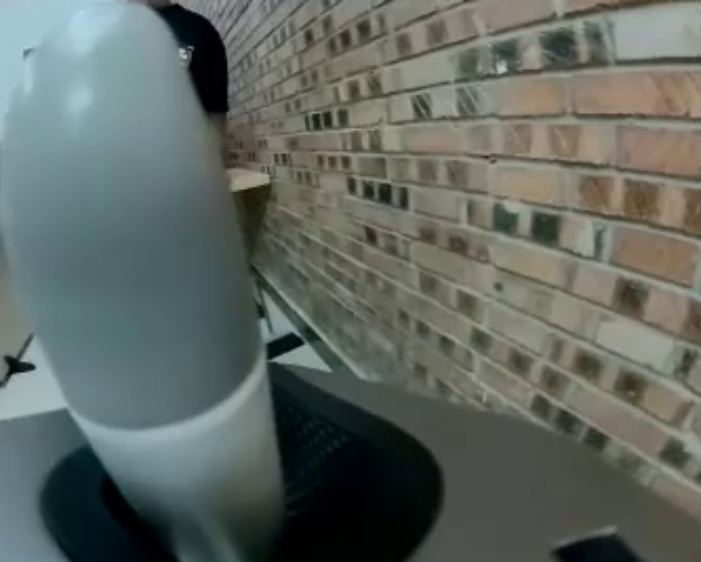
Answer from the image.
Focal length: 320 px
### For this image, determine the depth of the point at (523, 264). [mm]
490

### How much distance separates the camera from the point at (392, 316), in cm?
82.9

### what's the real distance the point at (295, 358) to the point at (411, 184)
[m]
0.913

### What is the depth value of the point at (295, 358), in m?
1.304

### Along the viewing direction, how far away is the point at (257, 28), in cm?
86.9

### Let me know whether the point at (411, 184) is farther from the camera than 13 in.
yes

